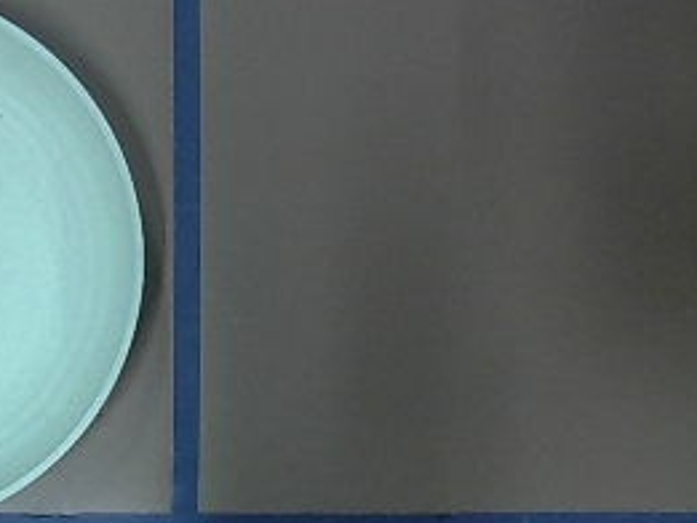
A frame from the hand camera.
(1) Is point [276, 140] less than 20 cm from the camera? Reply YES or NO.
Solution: NO
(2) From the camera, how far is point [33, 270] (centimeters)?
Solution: approximately 46.2 cm
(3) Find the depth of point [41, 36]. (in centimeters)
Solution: approximately 47.3 cm
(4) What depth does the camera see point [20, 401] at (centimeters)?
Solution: approximately 45.6 cm
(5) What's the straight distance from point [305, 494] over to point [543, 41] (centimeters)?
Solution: approximately 19.7 cm
